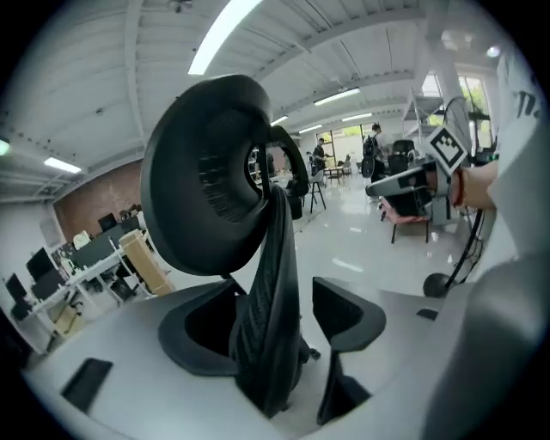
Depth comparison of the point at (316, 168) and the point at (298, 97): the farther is the point at (316, 168).
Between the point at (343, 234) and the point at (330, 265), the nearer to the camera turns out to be the point at (330, 265).
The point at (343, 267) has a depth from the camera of 125 cm.
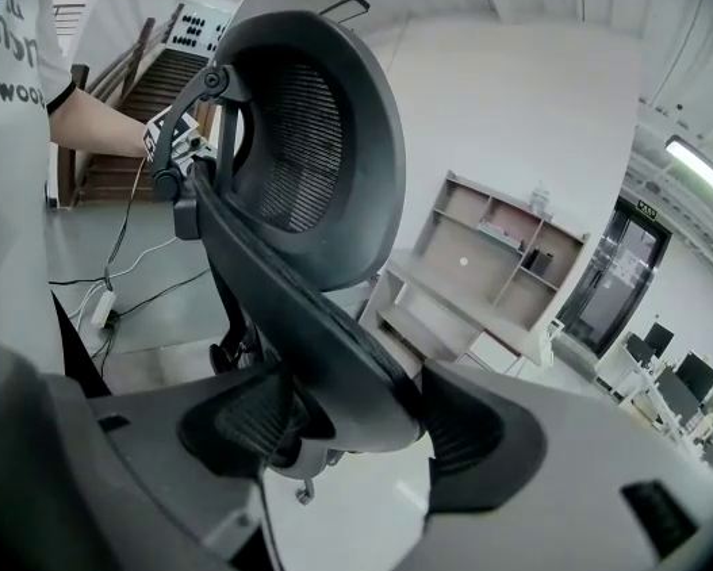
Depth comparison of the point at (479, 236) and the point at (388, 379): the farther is the point at (479, 236).
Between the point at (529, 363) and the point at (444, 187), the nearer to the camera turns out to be the point at (529, 363).
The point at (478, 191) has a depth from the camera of 100 cm.
